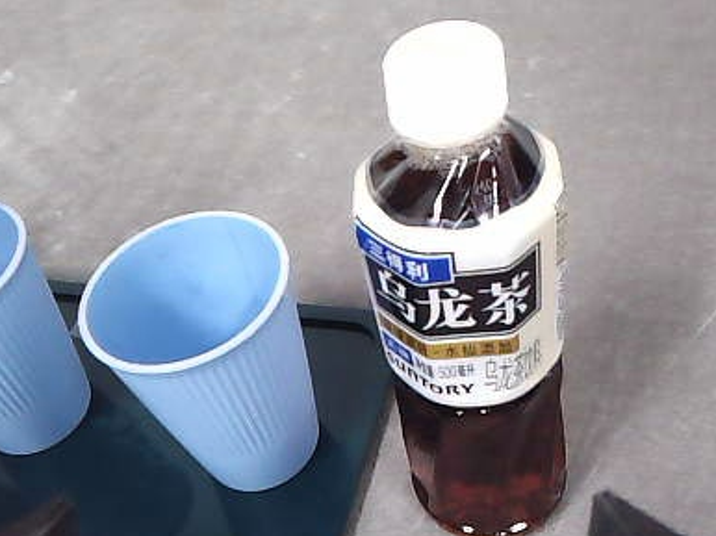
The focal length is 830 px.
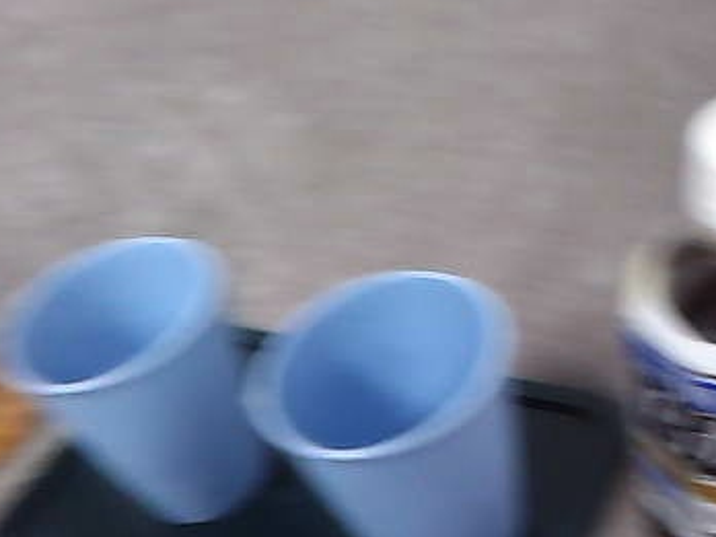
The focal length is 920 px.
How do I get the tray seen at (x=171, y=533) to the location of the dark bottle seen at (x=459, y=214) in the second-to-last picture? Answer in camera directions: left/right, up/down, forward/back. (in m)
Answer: 0.105 to the right; 0.122 up; 0.152 back
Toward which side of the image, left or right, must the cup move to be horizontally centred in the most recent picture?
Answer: right
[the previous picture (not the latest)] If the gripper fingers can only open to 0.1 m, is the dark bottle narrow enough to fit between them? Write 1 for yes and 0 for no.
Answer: 1
